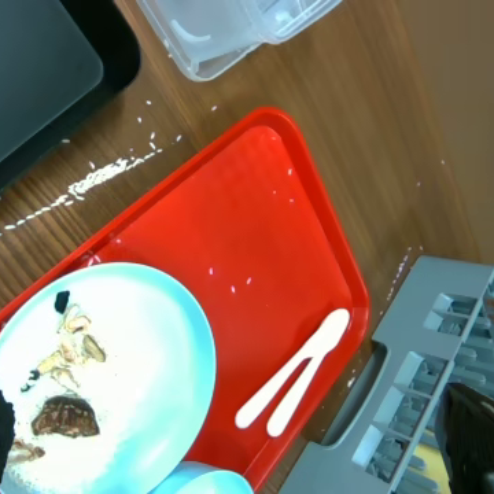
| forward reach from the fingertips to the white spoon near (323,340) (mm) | 320 |
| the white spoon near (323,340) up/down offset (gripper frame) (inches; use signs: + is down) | 9 |
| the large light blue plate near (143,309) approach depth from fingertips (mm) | 219 |
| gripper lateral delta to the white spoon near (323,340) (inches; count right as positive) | 4 |
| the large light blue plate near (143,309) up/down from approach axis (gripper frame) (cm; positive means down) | 12 |
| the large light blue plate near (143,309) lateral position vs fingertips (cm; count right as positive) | -6 |
